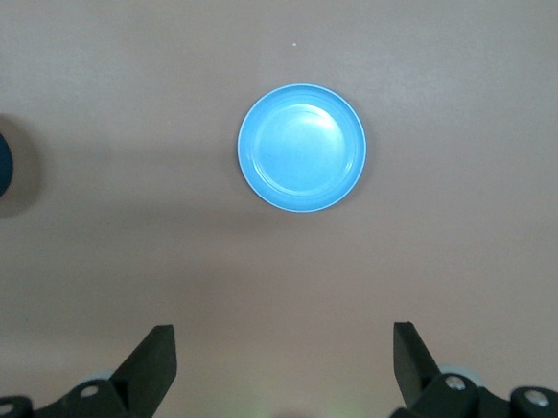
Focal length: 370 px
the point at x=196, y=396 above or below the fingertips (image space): below
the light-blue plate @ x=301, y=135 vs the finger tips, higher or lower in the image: higher
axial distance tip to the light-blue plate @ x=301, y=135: 42.6 centimeters
